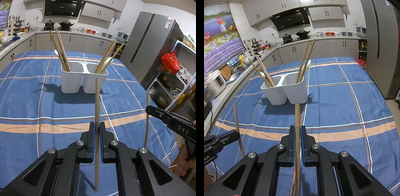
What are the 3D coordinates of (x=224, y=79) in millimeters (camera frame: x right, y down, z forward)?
(-1241, -336, 1098)

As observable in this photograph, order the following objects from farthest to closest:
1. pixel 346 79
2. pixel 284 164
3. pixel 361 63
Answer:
pixel 361 63
pixel 346 79
pixel 284 164

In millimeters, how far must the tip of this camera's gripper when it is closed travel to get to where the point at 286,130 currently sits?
155

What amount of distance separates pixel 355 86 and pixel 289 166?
0.376 metres

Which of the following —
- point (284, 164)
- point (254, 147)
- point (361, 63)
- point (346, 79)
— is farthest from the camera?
point (361, 63)

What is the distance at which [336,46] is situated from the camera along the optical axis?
1793 millimetres

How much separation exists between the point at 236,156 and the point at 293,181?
21.7cm

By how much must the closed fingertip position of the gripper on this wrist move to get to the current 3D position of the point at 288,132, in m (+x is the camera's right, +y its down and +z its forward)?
(-0.033, 0.057, 0.134)

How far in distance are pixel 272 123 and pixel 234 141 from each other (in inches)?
6.83

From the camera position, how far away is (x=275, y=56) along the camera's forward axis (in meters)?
1.834

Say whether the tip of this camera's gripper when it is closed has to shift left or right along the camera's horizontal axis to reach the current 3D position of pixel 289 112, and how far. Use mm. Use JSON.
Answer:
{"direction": "left", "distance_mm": 36}

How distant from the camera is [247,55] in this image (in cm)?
166.1

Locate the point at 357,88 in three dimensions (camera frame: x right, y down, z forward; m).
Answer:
(0.227, -0.044, 0.329)

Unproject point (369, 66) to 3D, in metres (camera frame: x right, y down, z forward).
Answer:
(1.402, -0.674, 1.480)

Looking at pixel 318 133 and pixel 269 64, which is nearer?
pixel 318 133

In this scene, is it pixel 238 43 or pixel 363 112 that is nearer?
pixel 363 112

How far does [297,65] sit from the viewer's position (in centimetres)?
60.2

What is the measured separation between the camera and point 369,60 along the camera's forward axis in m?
1.392

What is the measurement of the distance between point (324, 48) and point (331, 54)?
22.6 centimetres

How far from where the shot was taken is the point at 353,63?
484 mm

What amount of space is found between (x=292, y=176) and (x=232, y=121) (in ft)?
1.201

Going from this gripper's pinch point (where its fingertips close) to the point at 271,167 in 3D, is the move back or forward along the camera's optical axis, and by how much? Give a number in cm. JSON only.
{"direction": "back", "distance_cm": 7.6}

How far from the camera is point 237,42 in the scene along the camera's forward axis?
1292 mm

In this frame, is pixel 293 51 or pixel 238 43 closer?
pixel 238 43

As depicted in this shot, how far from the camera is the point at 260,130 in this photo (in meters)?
0.282

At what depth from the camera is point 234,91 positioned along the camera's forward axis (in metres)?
0.808

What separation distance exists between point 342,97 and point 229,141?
13.78 inches
